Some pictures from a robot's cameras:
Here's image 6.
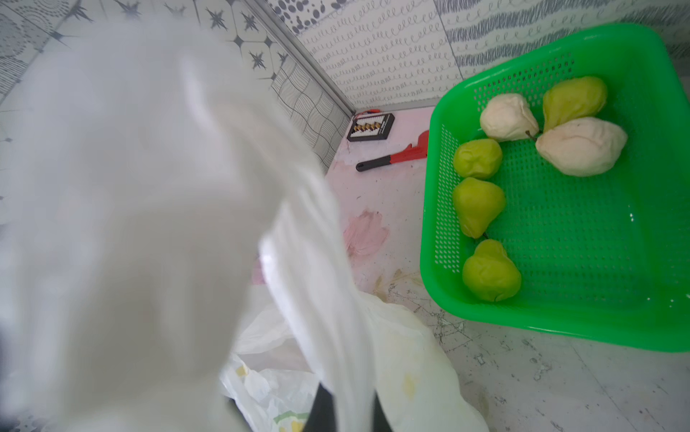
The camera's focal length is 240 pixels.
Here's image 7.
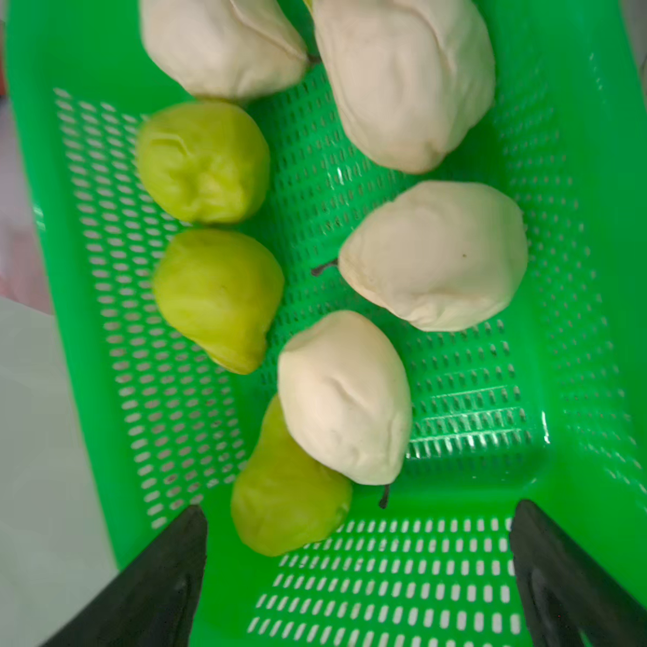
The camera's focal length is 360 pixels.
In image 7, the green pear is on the left.
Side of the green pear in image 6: right.
